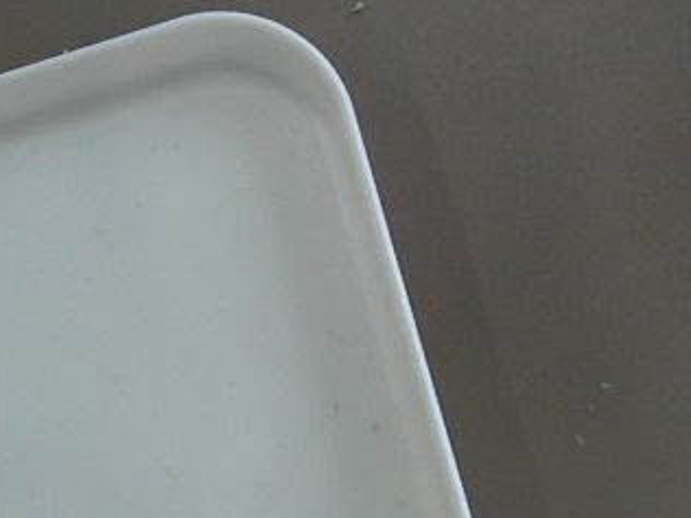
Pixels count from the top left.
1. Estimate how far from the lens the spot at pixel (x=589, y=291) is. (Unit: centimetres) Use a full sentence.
The distance from the camera to the spot at pixel (x=589, y=291) comes out to 24.1 centimeters.
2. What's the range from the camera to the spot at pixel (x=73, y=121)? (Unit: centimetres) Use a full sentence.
The camera sees the spot at pixel (x=73, y=121) at a depth of 25.7 centimeters.
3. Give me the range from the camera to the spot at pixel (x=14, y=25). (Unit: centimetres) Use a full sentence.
In camera coordinates, the spot at pixel (x=14, y=25) has a depth of 26.5 centimeters.
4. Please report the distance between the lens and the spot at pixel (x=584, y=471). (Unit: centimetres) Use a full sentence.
In camera coordinates, the spot at pixel (x=584, y=471) has a depth of 23.4 centimeters.
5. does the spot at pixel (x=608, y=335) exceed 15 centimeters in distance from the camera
Yep
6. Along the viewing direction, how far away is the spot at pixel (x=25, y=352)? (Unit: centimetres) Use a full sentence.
Looking through the camera, the spot at pixel (x=25, y=352) is about 24.9 centimeters away.
